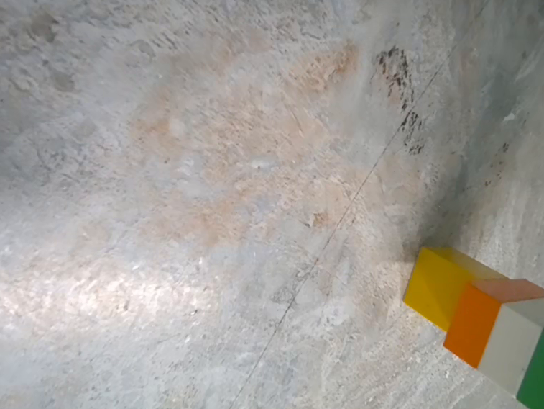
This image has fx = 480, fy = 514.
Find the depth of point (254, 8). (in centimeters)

15.7 centimeters

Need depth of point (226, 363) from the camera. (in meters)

0.205 meters

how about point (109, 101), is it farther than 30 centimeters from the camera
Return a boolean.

False

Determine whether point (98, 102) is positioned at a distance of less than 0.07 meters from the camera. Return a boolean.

False

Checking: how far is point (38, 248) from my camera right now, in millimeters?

147 millimeters

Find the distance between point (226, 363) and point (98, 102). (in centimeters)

11.2 centimeters

